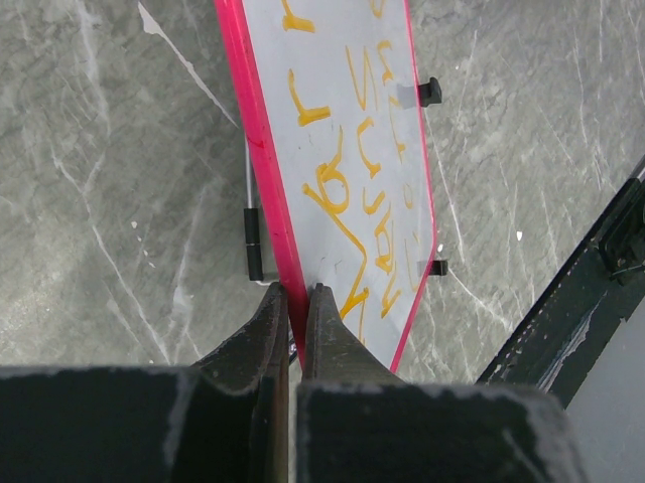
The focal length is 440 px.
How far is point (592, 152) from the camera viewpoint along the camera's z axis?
502 millimetres

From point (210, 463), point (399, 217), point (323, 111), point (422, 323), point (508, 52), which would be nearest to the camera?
point (210, 463)

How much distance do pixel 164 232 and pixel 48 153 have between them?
8.5 cm

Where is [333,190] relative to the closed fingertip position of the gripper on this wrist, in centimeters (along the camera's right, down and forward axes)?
(0.9, -3.8, 1.8)

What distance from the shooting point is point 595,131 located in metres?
0.504

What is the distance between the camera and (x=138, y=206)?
293mm

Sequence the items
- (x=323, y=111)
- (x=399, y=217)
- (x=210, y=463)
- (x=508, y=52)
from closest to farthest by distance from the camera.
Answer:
(x=210, y=463), (x=323, y=111), (x=399, y=217), (x=508, y=52)

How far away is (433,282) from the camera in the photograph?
15.94 inches

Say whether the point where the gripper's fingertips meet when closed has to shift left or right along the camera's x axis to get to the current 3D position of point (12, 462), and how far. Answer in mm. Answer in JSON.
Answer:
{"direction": "left", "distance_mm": 17}

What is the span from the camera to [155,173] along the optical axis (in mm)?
297

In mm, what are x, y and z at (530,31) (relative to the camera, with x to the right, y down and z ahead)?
(218, -220, 453)

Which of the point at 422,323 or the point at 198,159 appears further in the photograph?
the point at 422,323

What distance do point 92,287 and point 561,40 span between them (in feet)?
1.711

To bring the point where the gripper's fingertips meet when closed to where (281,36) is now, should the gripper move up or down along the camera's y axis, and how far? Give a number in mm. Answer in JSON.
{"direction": "up", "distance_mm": 83}

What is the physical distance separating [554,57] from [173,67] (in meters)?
0.403

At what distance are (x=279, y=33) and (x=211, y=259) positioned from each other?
208 mm

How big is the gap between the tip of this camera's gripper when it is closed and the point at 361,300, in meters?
0.046

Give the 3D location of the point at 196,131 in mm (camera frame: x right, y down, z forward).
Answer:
(-90, -78, 308)

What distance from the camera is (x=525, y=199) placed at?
455mm

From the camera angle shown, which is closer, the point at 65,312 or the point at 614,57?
the point at 65,312

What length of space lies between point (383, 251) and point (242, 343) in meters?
0.141

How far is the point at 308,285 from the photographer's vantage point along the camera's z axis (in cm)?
14.2

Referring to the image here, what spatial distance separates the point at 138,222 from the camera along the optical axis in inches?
11.55

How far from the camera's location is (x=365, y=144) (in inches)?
8.17

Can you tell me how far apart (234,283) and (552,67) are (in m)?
0.412

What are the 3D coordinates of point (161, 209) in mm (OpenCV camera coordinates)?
(-111, -22, 300)

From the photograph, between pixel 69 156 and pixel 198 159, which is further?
pixel 198 159
